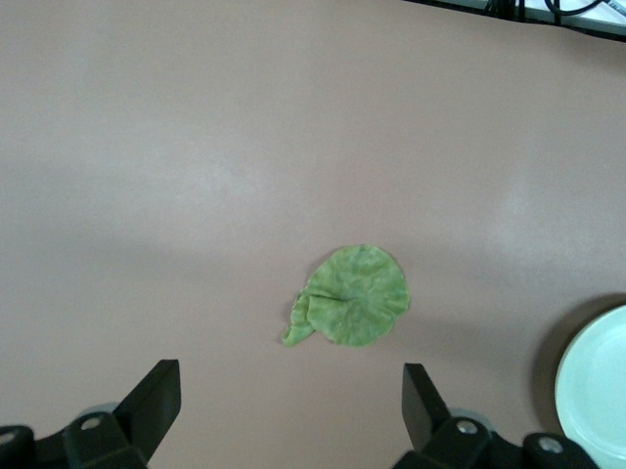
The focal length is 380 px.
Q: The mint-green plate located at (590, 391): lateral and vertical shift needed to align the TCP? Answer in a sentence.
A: To aim the arm at the mint-green plate, jog it 12.0 in right and 4.8 in down.
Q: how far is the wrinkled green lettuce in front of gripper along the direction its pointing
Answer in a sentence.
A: Ignoring sideways offset, the wrinkled green lettuce is ahead of the fingertips along the tool axis by 9.8 in.
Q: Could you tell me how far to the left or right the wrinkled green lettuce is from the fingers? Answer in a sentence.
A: The side-to-side move that centers the gripper on the wrinkled green lettuce is 2.0 in right.
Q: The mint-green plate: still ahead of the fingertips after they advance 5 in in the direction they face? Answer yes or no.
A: yes
